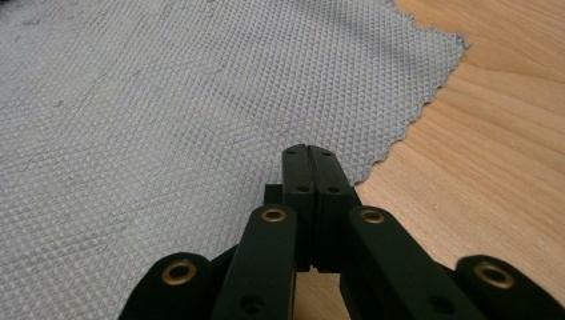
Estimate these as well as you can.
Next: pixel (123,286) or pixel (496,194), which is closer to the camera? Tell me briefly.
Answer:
Pixel (123,286) is closest.
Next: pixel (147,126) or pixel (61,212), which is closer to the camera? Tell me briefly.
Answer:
Pixel (61,212) is closest.
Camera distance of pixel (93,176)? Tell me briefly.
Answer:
That's 12.7 cm.
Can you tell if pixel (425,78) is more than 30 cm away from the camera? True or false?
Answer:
False
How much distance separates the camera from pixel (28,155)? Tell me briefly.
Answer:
I'd estimate 13.1 cm.
